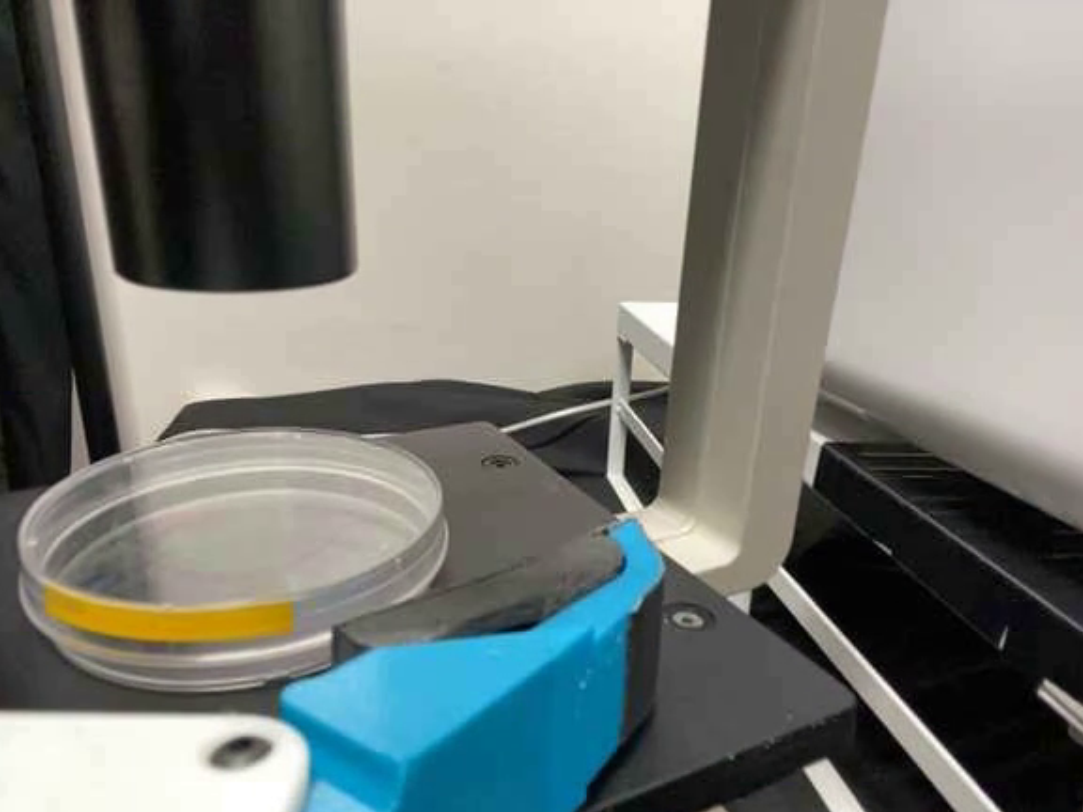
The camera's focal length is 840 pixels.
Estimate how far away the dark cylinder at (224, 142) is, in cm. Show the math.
True size: about 4.2 cm
Opposite edges: (96, 150), (347, 136)
Size in pixels = sqrt((347 - 96)^2 + (150 - 136)^2) = 251 px
Distance = focal length * true size / size in pixels = 840 * 4.2 / 251 = 14.1 cm
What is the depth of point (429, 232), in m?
0.89
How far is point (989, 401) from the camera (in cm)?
27.7
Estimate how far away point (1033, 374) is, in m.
0.26
